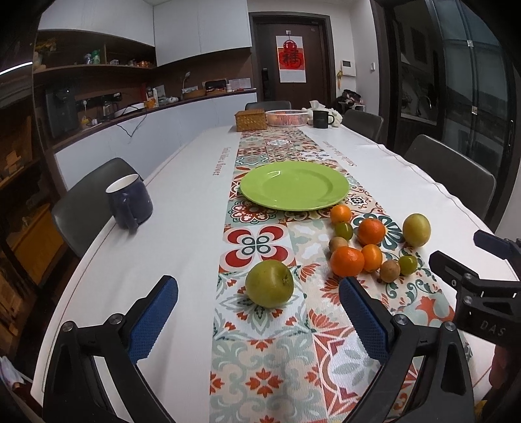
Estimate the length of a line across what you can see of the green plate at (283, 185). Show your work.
Physical span ≈ 21.6 cm
Edges: (240, 183), (349, 188)
Apparent span = √((349 − 240)² + (188 − 183)²) = 109 px
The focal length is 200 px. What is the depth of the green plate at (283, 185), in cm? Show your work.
Distance from the camera = focal length × physical span ÷ apparent span = 200 × 21.6 ÷ 109 = 39.6 cm
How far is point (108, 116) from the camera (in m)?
1.106
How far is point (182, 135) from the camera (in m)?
1.954
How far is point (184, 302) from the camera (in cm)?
21.3
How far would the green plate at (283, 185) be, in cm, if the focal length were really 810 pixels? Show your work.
Distance from the camera = focal length × physical span ÷ apparent span = 810 × 21.6 ÷ 109 = 160.5 cm
